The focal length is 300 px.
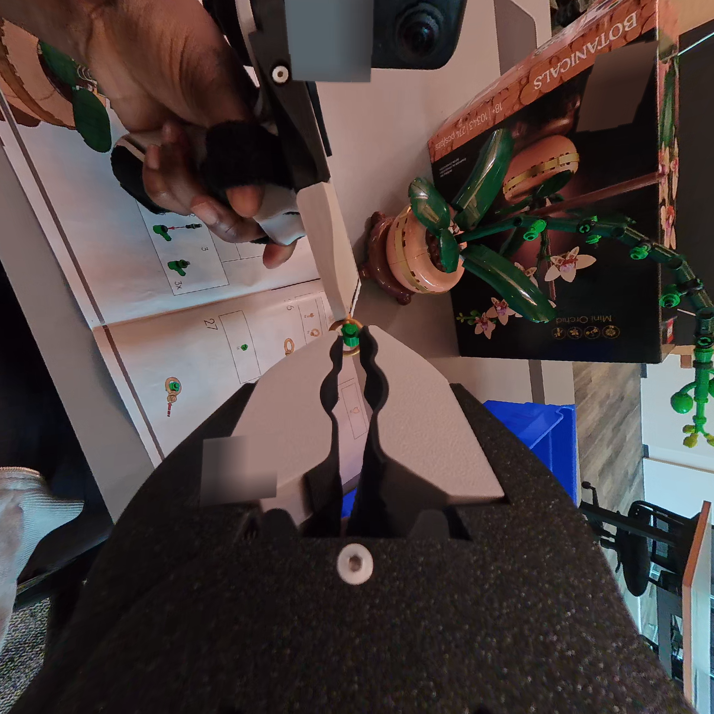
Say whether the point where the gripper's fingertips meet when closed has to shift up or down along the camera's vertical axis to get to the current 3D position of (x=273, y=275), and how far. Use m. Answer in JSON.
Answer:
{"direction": "up", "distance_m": 0.056}

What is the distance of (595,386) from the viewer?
110.66 inches

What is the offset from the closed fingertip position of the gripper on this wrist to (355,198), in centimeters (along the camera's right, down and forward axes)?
(0.0, -14.3, 14.6)

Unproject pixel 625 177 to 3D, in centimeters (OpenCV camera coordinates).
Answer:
(20.6, -13.8, 23.0)

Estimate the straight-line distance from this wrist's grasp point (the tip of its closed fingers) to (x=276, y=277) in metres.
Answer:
0.13

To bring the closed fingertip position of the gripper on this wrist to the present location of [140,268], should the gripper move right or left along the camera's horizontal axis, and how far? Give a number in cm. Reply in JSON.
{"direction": "left", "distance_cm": 13.7}

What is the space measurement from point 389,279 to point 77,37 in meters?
0.23

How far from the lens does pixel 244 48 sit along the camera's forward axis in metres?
0.14

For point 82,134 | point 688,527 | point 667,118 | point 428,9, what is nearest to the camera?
point 428,9

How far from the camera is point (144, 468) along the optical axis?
19.7cm

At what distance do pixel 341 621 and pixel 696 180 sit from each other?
0.45 metres

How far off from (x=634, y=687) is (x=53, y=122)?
296 millimetres

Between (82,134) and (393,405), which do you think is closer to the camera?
(393,405)

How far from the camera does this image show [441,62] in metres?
0.16

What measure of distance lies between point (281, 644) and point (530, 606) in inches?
1.44

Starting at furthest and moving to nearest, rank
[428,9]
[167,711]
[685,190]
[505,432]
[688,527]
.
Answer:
[688,527] > [685,190] > [428,9] > [505,432] > [167,711]

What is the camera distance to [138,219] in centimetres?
19.0

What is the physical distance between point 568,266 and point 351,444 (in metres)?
0.26

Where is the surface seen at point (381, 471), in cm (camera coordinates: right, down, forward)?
(0.6, 2.7, 7.0)

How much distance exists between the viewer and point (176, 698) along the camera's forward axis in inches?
1.46

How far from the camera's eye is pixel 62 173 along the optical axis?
168 mm

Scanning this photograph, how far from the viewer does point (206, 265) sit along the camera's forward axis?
0.21 m

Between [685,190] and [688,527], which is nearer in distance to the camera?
[685,190]

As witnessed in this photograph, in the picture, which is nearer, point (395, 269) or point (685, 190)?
point (395, 269)

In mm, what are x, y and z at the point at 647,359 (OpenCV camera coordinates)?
(244, 2, 251)

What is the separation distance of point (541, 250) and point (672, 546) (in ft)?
8.45

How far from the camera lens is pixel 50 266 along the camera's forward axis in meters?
0.17
